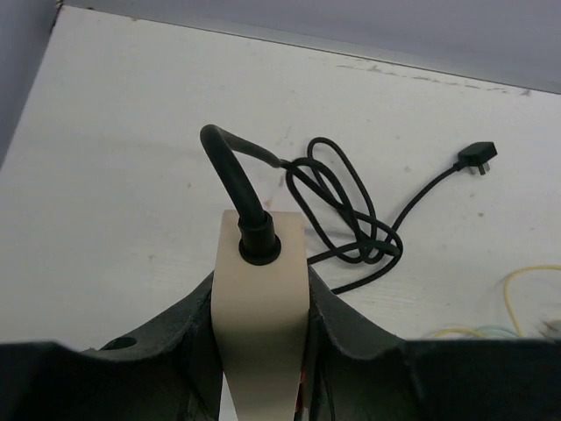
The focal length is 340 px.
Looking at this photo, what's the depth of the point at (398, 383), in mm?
about 42 mm
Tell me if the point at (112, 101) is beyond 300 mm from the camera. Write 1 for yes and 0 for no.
1
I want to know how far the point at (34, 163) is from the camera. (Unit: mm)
about 374 mm
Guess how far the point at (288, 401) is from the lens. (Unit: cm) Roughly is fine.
about 14 cm
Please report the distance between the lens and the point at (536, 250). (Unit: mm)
about 423 mm
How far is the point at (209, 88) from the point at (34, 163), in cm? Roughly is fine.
about 22 cm
